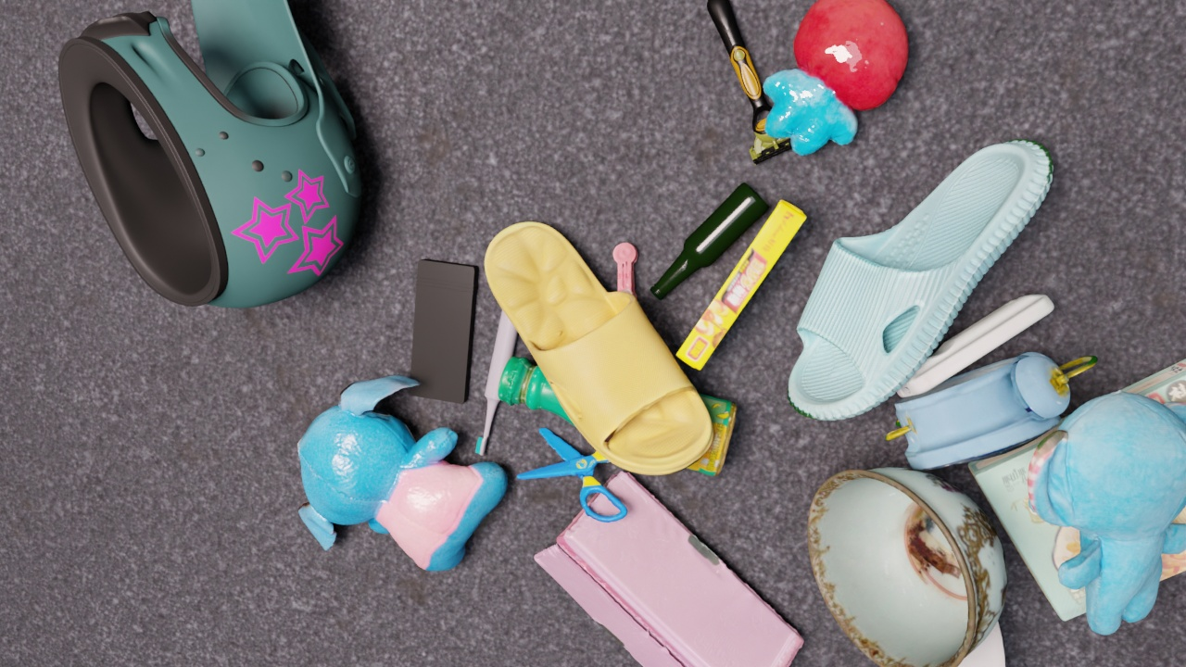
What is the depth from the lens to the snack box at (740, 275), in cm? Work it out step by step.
Edges: (795, 206), (687, 365)
Real span parallel to the image plane ≈ 16.1 cm
Apparent span = √((795 - 687)² + (365 - 206)²) = 192 px
Focal length ≈ 850 px
Depth = focal length × real span / apparent span = 850 × 16.1 / 192 = 71.3 cm
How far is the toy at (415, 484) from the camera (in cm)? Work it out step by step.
Edges: (301, 472), (506, 474)
Real span parallel to the image plane ≈ 19.6 cm
Apparent span = √((506 - 301)² + (474 - 472)²) = 205 px
Depth = focal length × real span / apparent span = 850 × 19.6 / 205 = 81.3 cm
